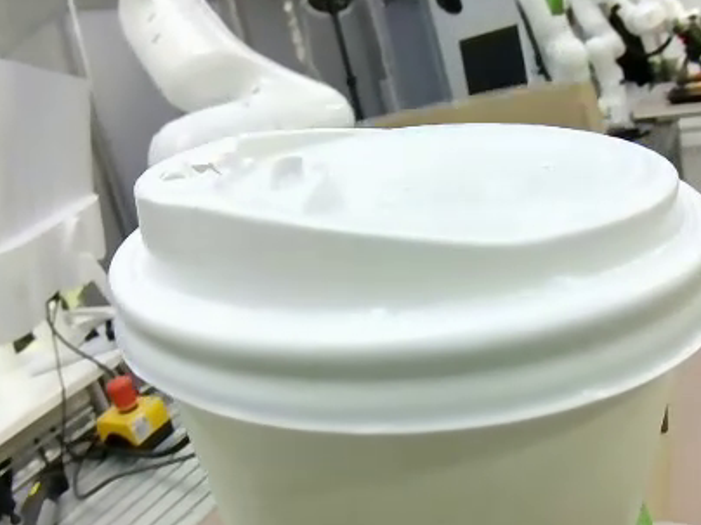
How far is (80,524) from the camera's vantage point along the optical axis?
67.1 cm

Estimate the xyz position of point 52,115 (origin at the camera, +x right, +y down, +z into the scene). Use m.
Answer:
(-0.503, -0.254, 0.970)

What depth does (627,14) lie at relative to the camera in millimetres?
1838

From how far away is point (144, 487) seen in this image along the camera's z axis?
719mm

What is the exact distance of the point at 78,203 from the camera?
111.5 cm

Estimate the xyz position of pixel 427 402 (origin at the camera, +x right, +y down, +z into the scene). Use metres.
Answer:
(0.008, 0.014, 0.062)

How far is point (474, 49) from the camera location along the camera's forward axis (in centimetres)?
304.6

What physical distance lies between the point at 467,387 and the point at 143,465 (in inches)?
31.90

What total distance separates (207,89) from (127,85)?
3.225 meters

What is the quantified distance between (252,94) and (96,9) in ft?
10.717

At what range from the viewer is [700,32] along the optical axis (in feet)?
5.780

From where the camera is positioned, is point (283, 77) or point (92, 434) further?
point (92, 434)

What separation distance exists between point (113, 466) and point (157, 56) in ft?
1.748

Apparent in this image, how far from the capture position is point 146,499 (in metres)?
0.693

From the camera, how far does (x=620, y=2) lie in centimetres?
187.4

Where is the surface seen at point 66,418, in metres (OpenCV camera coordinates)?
(-0.421, 0.220, 0.847)

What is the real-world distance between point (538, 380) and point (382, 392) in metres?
0.016

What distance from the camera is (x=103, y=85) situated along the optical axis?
11.222 ft

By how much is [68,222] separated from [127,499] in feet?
1.553
